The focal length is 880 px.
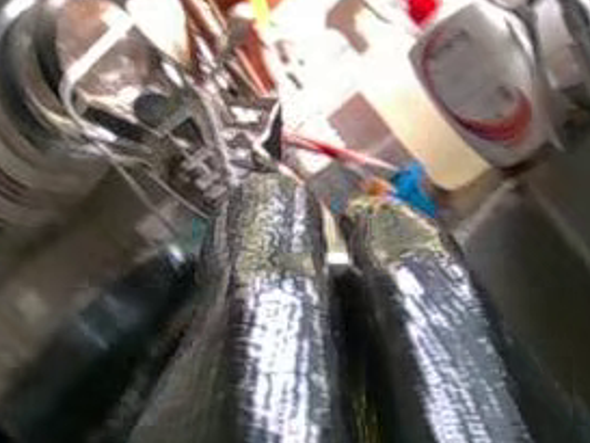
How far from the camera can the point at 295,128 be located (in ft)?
2.725

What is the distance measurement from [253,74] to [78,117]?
0.548 feet

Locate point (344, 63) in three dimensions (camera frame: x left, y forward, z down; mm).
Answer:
(-45, 790, -144)

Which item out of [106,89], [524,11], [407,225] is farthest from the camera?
[106,89]

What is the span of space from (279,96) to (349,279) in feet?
2.524

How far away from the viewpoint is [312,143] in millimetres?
815

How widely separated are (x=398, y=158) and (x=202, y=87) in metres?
0.191

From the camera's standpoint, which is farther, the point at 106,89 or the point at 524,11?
the point at 106,89

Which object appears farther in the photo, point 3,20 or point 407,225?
point 3,20

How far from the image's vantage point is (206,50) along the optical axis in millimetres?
788

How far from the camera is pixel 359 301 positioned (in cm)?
7.3

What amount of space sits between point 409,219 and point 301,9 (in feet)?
2.460

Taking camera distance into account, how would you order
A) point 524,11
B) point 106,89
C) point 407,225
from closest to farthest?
1. point 407,225
2. point 524,11
3. point 106,89

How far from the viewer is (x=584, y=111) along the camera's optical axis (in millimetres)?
637

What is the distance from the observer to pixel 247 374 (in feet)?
0.197

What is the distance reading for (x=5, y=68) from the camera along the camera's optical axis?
85.9 cm

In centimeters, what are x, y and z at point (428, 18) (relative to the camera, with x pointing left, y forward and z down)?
(-10.6, 68.8, -16.1)

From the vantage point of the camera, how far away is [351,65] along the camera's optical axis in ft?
2.586

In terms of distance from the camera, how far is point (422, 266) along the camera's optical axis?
0.074 meters

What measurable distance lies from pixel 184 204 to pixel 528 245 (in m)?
0.309

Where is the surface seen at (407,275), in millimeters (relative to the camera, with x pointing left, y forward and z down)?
(-9, 73, 4)

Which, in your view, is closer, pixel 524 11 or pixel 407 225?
pixel 407 225

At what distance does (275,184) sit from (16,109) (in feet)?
2.752
